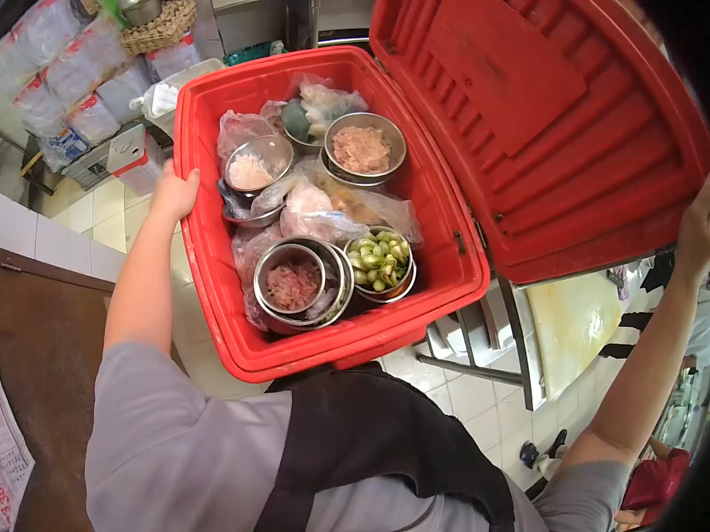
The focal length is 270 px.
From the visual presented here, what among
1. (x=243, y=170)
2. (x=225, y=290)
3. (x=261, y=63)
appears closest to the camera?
(x=225, y=290)

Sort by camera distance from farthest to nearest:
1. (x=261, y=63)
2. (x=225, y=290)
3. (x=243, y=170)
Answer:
(x=243, y=170)
(x=261, y=63)
(x=225, y=290)

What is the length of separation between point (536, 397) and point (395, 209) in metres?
0.56

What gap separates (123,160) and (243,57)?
0.79m

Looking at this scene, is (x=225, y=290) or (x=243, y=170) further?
(x=243, y=170)

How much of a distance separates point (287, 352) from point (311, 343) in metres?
0.04

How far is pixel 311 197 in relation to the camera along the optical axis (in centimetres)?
54.7

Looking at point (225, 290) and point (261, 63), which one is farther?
point (261, 63)

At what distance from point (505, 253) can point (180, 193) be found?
1.845ft

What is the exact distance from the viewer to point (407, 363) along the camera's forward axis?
1304 millimetres

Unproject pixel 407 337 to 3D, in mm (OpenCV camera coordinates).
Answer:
(84, 113, 418)

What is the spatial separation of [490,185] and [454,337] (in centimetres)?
77.3

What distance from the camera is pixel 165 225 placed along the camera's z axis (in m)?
0.32

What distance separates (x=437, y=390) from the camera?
1324 millimetres

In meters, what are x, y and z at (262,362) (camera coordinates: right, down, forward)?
(-0.134, 0.143, 0.368)

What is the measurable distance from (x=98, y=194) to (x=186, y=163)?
4.703 ft

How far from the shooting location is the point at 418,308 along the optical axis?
42.4 cm

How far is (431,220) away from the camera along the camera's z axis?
54.8 centimetres

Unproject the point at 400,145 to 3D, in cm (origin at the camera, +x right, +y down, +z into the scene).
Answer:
(10.7, -26.4, 55.7)

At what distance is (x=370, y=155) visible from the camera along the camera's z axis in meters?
0.55

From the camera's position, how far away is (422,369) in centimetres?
132.2

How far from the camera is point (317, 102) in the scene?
57.0 cm
